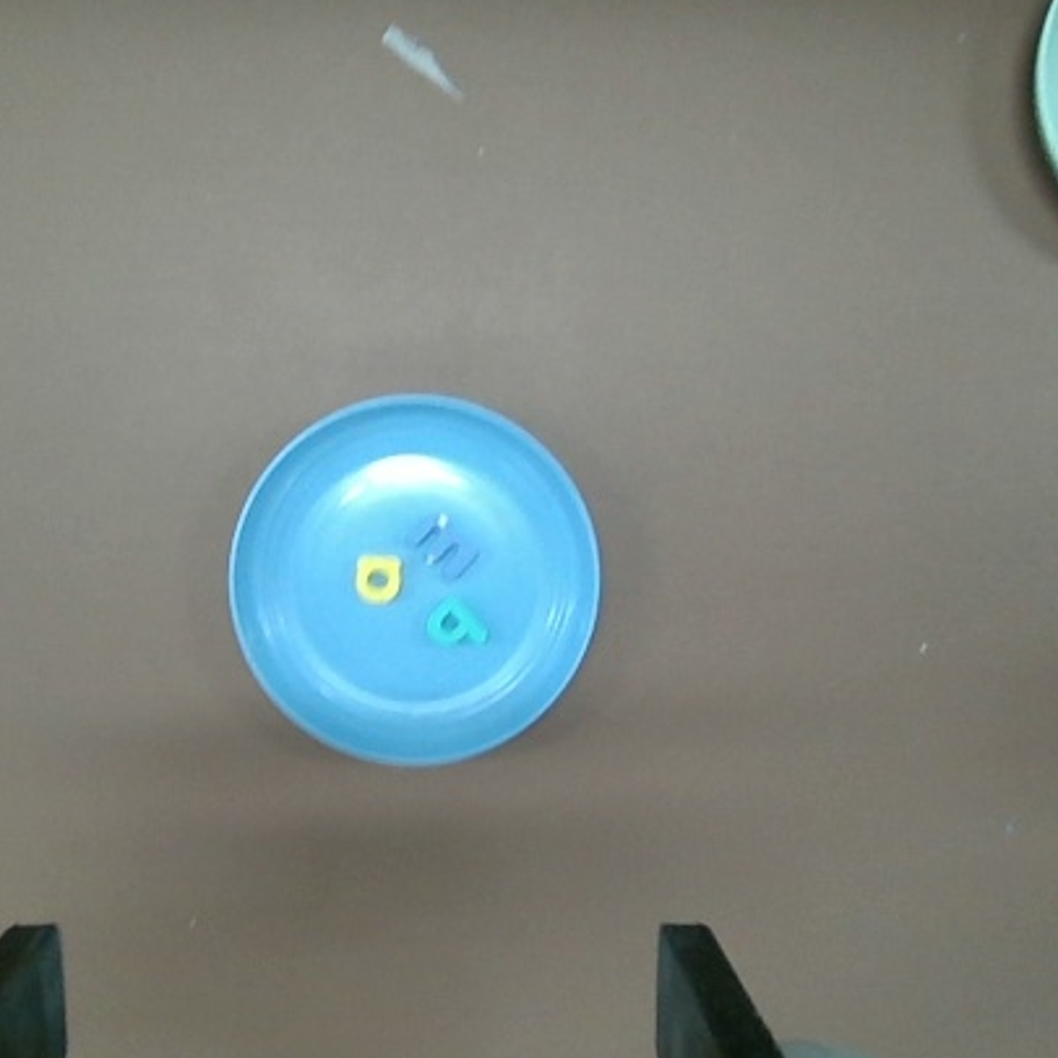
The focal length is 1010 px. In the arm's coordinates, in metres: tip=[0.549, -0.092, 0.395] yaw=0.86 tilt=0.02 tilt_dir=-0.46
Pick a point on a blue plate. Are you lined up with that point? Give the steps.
Blue plate: pixel (340, 684)
Spot straight below the gripper: (406, 606)
Error right in the picture ≈ -0.037 m
Error up in the picture ≈ -0.041 m
Picture right, in the arm's axes = (cos(yaw), sin(yaw)) = (cos(0.86), sin(0.86)) = (0.652, 0.758)
Picture up, in the arm's axes = (-sin(yaw), cos(yaw)) = (-0.758, 0.652)
Move = error right · picture right + error up · picture up = -0.037 · (0.652, 0.758) + (-0.041) · (-0.758, 0.652) = (0.007, -0.055) m
New position = tip + move = (0.549, -0.092) + (0.007, -0.055) = (0.556, -0.147) m
Length of the move = √(0.007² + (-0.055)²) = 0.055 m
Lined up (within 0.02 m)? 0.055 ≥ 0.02, so no
